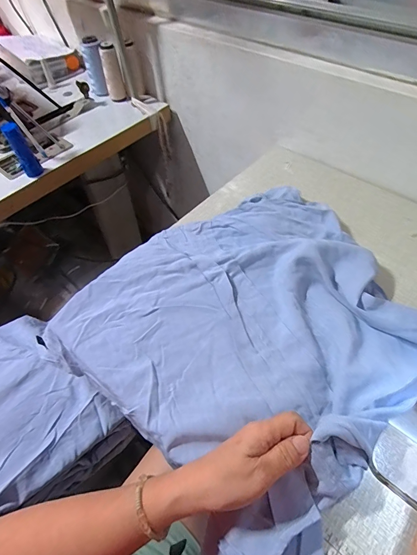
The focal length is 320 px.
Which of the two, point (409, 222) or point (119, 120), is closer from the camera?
point (409, 222)

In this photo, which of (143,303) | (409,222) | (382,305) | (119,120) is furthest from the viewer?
(119,120)

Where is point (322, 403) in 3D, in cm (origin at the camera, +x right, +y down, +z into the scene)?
(12.3, 13.6, 34.6)

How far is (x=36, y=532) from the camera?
27.8 cm

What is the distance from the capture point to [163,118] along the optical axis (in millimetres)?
772

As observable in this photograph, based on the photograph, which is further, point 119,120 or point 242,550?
point 119,120

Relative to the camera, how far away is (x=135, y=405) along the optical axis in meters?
0.360

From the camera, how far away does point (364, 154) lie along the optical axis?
1.804ft

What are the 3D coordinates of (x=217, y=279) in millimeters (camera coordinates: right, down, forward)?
(13, 3, 454)

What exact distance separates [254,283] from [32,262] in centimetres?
126.0

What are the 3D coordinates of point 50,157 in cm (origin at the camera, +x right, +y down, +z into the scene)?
(-32.9, -25.0, 66.9)

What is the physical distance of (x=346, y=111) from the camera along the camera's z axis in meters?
0.532

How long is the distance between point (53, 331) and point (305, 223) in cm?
39.6

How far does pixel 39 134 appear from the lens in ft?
2.318

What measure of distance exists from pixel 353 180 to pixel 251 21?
349 mm

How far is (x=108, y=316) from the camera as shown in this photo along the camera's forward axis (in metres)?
0.429

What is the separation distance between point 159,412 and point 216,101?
638 millimetres

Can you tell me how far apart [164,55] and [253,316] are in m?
0.653

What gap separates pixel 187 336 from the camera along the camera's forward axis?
1.345 feet

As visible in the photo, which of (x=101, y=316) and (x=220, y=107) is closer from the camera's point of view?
(x=101, y=316)

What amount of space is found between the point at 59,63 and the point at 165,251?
0.717m

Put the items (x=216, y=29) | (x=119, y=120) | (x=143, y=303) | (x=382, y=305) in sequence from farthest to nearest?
(x=119, y=120)
(x=216, y=29)
(x=143, y=303)
(x=382, y=305)

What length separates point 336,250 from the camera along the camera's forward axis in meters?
0.439
